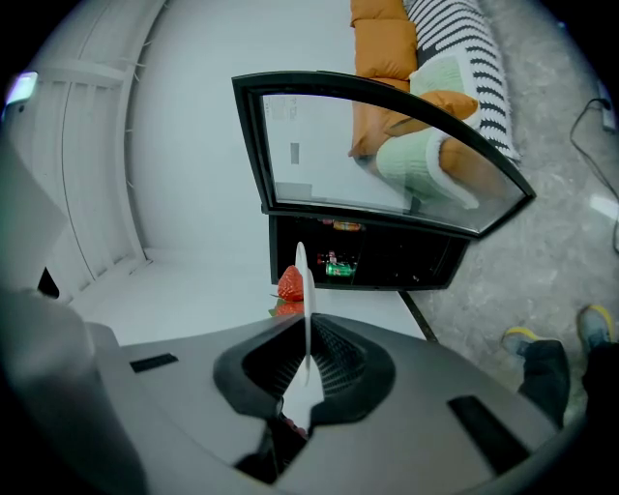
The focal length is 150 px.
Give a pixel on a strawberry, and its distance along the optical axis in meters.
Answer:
(291, 282), 0.146 meters

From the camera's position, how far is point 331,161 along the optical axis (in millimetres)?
335

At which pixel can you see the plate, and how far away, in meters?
(309, 323), 0.102 meters

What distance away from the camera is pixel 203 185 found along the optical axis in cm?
90.5

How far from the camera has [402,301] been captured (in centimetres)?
97.9

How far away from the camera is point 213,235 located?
1094 millimetres

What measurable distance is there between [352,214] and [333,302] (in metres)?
0.720

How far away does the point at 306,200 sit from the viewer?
45.2 cm

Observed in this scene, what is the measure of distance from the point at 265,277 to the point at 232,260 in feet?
1.168

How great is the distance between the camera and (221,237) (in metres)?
1.097

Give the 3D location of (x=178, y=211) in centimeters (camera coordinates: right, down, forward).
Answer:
(-114.9, -29.5, 99.5)

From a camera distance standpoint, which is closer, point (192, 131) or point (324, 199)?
point (324, 199)

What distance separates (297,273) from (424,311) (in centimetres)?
117.8

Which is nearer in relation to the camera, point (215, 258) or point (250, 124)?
point (250, 124)

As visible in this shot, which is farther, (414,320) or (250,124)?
(414,320)

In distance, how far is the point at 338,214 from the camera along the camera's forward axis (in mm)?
459

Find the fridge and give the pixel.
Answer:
(368, 263)

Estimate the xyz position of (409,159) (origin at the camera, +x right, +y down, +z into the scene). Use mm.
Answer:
(316, -277, 376)

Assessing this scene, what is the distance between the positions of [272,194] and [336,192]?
190 millimetres

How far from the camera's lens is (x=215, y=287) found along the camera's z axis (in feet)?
3.378
